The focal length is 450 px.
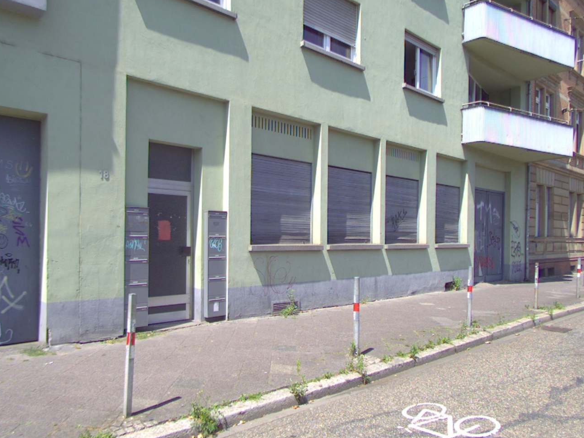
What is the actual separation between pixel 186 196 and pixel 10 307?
3.02 meters

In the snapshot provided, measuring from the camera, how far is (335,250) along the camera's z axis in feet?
30.4

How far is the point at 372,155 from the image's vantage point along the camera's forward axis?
10518 mm

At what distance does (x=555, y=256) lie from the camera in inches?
728

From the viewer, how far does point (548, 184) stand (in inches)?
714

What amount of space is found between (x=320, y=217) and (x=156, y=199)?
3469mm

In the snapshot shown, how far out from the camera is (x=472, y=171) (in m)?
13.7

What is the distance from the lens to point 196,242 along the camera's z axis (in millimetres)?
7256

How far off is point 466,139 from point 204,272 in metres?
9.18

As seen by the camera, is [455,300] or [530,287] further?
[530,287]

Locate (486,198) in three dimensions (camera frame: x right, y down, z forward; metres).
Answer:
(5.93, -0.59, 14.68)

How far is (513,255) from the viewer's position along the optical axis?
1571 centimetres

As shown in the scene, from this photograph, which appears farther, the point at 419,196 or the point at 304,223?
the point at 419,196

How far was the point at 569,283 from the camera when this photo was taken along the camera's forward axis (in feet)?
49.7

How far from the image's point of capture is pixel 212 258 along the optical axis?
7.15 metres

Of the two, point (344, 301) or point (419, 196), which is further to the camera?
point (419, 196)

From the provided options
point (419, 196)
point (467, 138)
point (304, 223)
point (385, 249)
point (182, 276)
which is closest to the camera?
point (182, 276)

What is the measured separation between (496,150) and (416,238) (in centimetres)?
492

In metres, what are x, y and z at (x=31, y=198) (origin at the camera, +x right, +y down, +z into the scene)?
(-3.32, -0.25, 5.45)

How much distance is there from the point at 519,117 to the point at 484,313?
7.31 metres

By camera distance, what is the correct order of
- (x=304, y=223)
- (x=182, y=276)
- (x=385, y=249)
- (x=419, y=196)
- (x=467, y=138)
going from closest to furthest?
1. (x=182, y=276)
2. (x=304, y=223)
3. (x=385, y=249)
4. (x=419, y=196)
5. (x=467, y=138)

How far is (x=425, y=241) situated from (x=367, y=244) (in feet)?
8.52

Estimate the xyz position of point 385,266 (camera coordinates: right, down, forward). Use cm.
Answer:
(208, 104, 1050)
